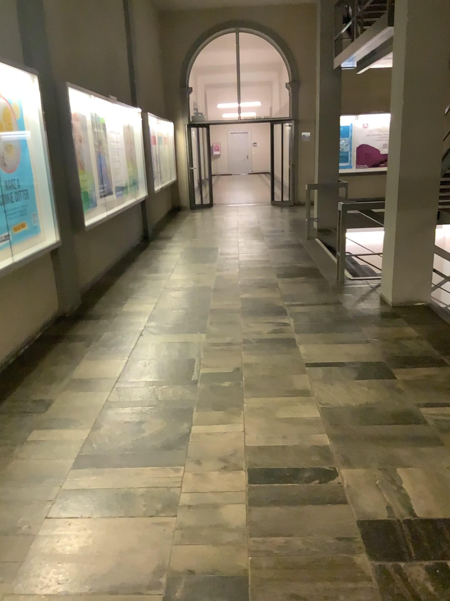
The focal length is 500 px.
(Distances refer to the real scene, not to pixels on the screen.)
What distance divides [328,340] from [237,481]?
1908 millimetres

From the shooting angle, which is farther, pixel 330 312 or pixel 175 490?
pixel 330 312

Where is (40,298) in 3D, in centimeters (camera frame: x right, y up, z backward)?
(-160, -4, -436)

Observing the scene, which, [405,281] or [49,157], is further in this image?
[405,281]

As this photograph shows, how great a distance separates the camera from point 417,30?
13.7ft

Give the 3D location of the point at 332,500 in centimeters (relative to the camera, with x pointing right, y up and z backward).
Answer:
(48, -91, -221)

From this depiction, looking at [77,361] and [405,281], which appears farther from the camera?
[405,281]

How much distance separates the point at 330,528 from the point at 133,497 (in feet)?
2.89

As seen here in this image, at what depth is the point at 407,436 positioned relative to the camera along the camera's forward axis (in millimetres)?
2674

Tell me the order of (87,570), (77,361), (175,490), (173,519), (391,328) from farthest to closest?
1. (391,328)
2. (77,361)
3. (175,490)
4. (173,519)
5. (87,570)

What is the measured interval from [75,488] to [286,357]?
1884 millimetres

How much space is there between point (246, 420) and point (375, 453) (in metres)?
0.74

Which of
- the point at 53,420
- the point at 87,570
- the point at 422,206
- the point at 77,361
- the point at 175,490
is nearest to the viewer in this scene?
the point at 87,570

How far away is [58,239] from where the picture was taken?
460cm

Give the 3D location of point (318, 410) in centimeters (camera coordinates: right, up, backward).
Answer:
(56, -70, -297)

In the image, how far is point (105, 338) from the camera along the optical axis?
4277mm

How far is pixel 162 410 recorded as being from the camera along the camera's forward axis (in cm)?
306

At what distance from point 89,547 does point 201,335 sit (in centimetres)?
236

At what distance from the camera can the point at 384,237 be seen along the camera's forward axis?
4.70 metres

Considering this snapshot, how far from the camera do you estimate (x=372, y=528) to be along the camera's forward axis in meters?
2.04

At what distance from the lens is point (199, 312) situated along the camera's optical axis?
189 inches

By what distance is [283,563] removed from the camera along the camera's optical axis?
188 cm

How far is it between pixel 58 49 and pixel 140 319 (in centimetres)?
274
